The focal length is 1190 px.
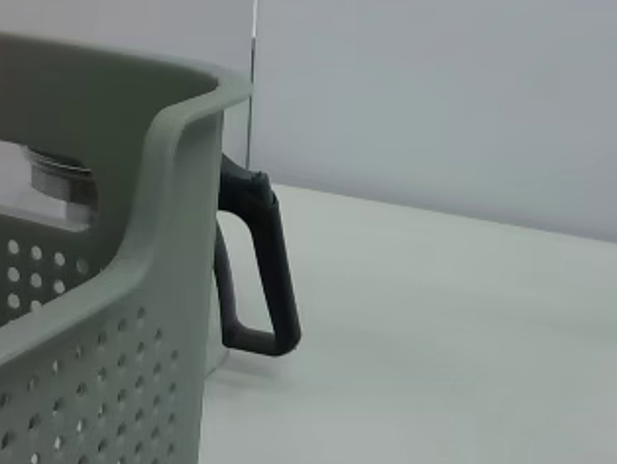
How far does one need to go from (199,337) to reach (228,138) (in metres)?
0.666

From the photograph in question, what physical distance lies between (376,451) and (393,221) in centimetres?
37.3

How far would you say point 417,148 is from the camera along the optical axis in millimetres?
951

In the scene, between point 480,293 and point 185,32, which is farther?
point 185,32

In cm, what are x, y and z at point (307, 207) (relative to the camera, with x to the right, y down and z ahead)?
(-0.1, -1.9, 92.3)

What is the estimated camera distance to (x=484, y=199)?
941 millimetres

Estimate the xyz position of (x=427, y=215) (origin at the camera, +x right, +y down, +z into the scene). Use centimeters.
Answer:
(9.2, -1.3, 92.7)

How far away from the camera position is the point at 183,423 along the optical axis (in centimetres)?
35.9

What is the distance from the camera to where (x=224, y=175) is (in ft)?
1.862

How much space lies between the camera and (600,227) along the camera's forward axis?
2.993 ft

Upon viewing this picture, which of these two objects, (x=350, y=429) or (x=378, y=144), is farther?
(x=378, y=144)

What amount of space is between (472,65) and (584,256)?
0.173 meters

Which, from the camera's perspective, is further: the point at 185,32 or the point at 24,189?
the point at 185,32

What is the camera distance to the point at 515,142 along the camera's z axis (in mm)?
921

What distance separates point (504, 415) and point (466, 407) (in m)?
0.019

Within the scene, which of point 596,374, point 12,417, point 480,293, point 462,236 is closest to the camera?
point 12,417

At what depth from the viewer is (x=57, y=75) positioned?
40.0cm

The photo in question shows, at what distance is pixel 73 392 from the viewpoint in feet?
0.952

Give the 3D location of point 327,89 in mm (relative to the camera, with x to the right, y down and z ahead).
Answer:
(15, -113, 967)

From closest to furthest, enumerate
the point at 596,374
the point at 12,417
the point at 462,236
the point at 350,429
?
the point at 12,417, the point at 350,429, the point at 596,374, the point at 462,236

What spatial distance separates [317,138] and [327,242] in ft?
0.521

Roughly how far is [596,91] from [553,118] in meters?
0.037

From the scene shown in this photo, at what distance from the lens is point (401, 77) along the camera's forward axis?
3.092 feet
